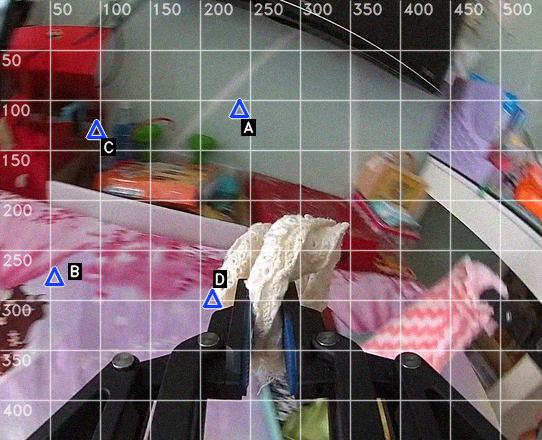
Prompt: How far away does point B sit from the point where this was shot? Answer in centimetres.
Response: About 28.5 cm

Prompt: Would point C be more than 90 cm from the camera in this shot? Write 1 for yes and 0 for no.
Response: 0

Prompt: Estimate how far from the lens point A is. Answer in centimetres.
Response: About 70.4 cm

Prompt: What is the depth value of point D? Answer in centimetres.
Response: About 38.5 cm

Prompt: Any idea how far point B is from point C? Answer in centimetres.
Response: About 47.1 cm

